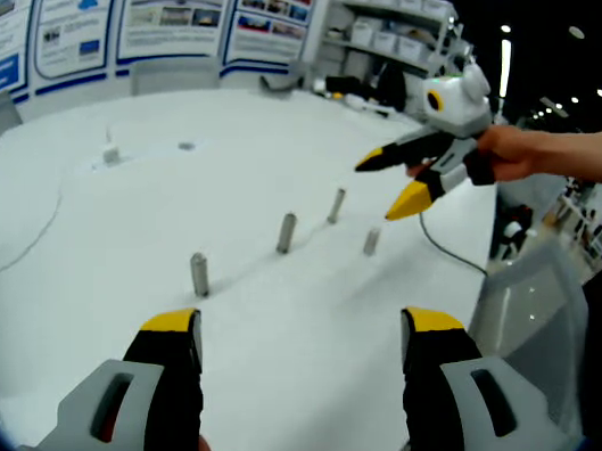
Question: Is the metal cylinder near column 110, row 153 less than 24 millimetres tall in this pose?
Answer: no

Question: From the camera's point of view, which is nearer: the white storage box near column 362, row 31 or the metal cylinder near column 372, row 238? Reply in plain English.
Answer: The metal cylinder, it seems.

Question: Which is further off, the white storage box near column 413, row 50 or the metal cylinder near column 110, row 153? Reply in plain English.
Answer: The white storage box is further.

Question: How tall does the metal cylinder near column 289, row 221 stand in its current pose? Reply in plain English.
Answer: It stands 56 millimetres high.

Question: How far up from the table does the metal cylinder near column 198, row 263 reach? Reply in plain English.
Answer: It stands 57 millimetres high.

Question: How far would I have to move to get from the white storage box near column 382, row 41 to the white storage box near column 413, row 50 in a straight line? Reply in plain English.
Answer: Just about 383 millimetres.

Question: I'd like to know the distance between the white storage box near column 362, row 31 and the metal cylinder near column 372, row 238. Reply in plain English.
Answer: Around 2787 millimetres.

